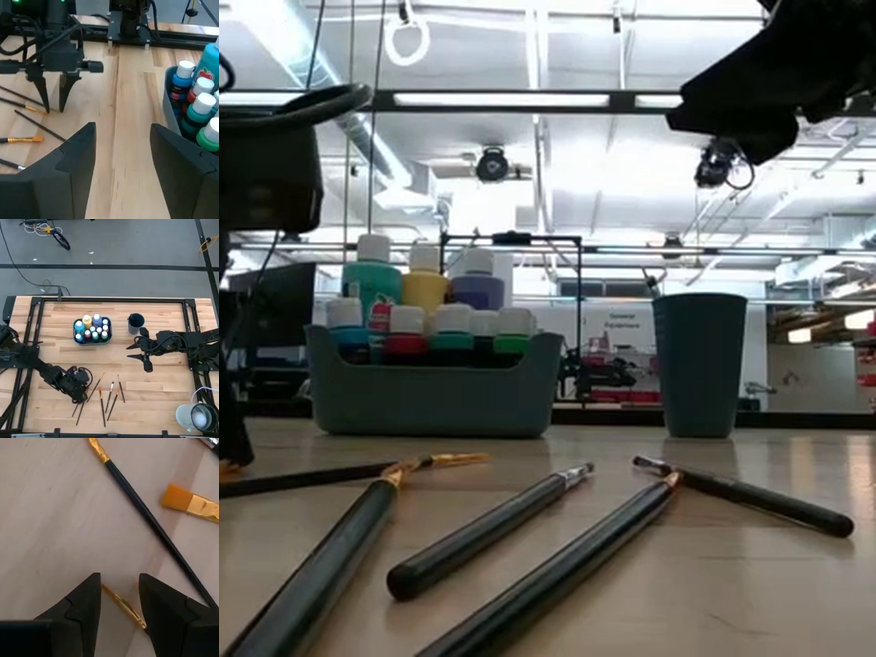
What translation, sideways and vertical only, points the jaws at the flat orange-bristled brush near (204, 505)? (in cm) Answer in a sentence.
Go 5.5 cm right and 3.9 cm up.
